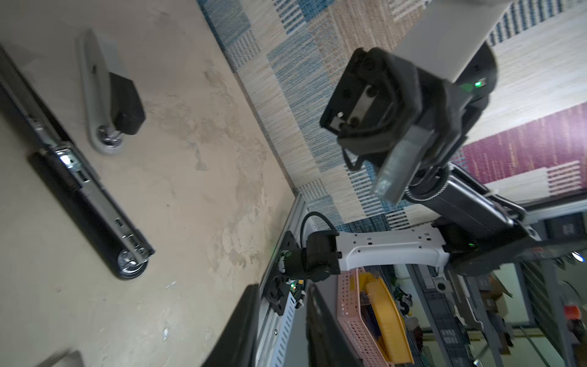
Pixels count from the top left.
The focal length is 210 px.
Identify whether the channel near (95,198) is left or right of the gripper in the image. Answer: left
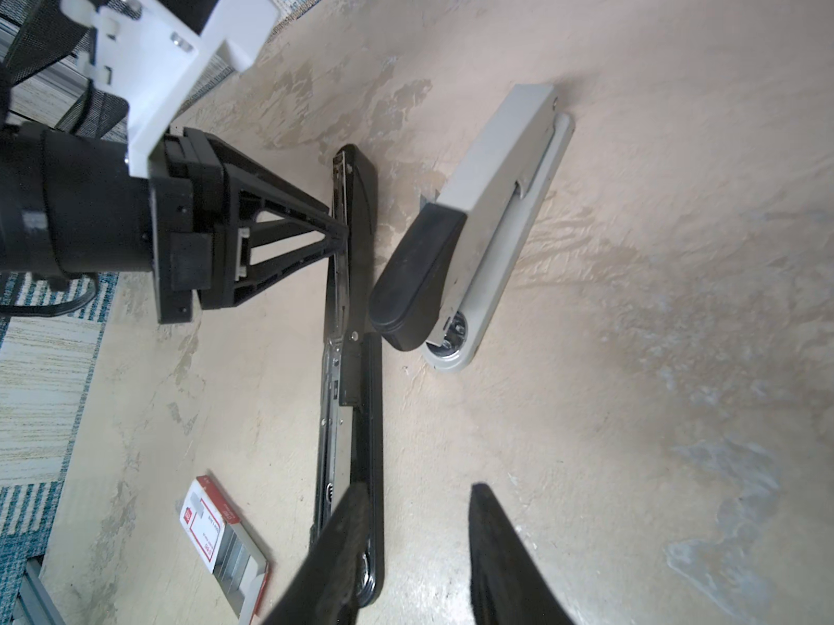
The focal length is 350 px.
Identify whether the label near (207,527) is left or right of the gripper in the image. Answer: left
